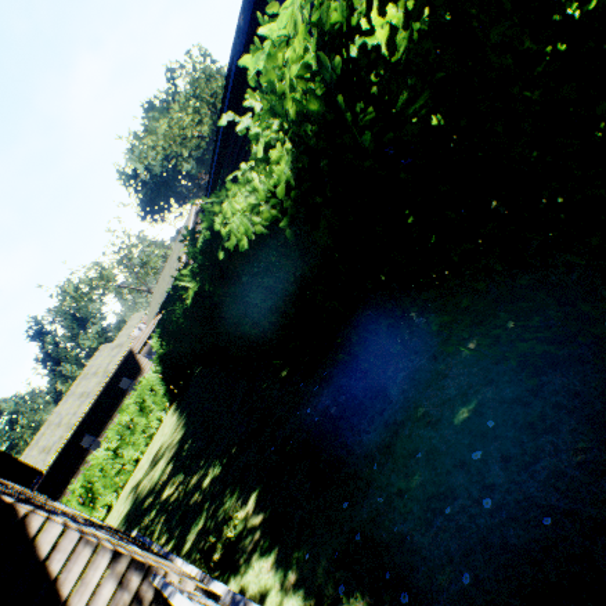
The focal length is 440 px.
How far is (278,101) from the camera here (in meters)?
2.47

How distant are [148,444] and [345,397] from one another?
22.9m

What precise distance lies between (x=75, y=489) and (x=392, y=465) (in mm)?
23749

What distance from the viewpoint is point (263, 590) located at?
17.6 ft

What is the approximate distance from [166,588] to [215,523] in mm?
3685

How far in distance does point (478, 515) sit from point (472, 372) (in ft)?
4.75

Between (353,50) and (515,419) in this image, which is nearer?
(353,50)

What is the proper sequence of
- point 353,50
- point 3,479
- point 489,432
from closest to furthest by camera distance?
point 353,50 < point 489,432 < point 3,479

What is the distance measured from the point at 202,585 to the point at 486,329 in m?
5.35

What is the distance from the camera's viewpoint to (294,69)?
7.09 feet

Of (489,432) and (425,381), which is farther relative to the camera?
(425,381)

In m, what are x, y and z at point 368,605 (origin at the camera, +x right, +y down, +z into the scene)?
(0.58, 2.64, 3.72)

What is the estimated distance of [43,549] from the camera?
5.18 m

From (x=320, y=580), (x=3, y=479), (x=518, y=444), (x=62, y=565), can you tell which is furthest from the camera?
(x=3, y=479)

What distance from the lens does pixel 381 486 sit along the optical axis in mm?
4556

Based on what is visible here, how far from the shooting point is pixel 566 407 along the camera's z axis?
3.20m

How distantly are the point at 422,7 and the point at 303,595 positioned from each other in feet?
17.0

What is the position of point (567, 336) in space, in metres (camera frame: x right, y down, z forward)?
(2.18, 0.29, 3.58)

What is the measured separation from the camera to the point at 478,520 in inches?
129

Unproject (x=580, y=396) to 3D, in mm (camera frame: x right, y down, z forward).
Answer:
(2025, 688, 3155)

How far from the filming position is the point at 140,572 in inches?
217

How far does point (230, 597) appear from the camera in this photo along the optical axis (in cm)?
561

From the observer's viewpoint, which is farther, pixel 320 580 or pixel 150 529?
pixel 150 529
